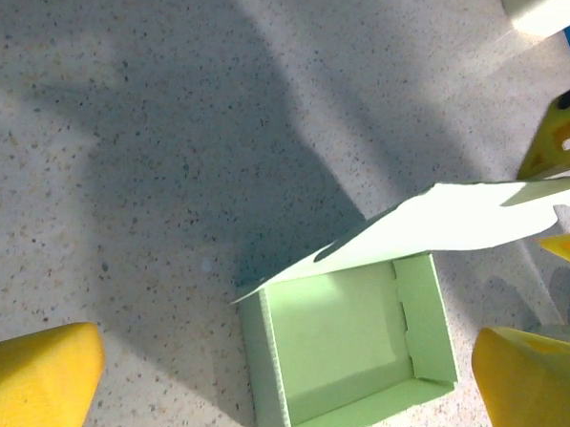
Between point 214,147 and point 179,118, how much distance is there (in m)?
0.032

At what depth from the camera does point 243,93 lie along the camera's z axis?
0.297 m

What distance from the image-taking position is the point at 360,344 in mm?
297

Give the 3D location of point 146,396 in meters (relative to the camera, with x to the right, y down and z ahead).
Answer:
(-0.084, 0.111, 0.223)

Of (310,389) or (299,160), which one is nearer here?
(310,389)

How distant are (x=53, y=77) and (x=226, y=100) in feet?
0.383

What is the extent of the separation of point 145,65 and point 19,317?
0.182 m

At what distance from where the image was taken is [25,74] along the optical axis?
0.228 m

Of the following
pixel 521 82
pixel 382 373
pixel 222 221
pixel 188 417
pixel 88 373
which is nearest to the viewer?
pixel 88 373

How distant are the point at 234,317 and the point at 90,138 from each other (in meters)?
0.153

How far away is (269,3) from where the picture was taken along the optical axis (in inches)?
12.95

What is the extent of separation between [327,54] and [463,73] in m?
0.199

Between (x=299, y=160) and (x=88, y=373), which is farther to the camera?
(x=299, y=160)

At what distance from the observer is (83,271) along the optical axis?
22.1 centimetres

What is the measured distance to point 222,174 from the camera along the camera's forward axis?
275 millimetres

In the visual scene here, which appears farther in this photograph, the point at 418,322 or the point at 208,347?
the point at 418,322

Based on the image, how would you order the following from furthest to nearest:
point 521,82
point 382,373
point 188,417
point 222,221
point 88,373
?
point 521,82 > point 382,373 > point 222,221 > point 188,417 > point 88,373

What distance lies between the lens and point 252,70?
30.5cm

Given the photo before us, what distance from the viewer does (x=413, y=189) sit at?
36.2 centimetres

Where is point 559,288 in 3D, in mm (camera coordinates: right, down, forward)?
(324, 88, 438)

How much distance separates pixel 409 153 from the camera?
36.9 cm

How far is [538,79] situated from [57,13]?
584mm

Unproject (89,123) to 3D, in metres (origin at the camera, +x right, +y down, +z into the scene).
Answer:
(-0.128, -0.059, 0.239)
